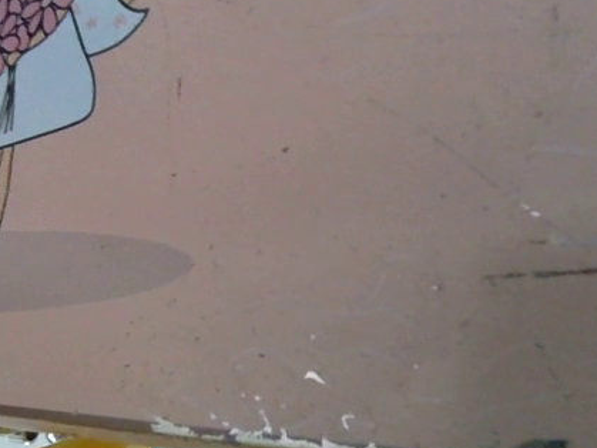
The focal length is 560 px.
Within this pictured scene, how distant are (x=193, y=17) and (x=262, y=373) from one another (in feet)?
0.149

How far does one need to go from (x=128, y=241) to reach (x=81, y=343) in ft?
0.048

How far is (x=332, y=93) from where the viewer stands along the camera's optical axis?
62mm

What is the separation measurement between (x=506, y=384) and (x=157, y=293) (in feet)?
0.130

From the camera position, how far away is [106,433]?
66mm

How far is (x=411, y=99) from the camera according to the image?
59 mm

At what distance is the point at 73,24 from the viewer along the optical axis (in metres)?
0.082

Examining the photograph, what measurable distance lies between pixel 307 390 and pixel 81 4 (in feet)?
0.211

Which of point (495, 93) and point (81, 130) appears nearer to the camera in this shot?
point (495, 93)

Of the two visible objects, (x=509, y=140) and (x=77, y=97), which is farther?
(x=77, y=97)

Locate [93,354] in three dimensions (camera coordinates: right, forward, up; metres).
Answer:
(-0.026, 0.069, -0.017)

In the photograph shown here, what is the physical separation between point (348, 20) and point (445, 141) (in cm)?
1.8

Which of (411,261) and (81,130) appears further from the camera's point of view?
(81,130)

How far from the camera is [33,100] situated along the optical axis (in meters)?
0.083

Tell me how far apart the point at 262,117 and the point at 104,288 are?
0.030 m

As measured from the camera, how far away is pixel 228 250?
0.209 feet

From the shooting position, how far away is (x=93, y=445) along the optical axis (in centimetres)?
7.2

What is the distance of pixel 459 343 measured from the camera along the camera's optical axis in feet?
0.173

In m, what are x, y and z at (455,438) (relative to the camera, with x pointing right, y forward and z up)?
(0.014, 0.051, -0.020)

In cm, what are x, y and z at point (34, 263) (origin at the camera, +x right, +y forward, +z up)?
(-3.7, 7.6, -0.6)

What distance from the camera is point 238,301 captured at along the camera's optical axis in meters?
0.062
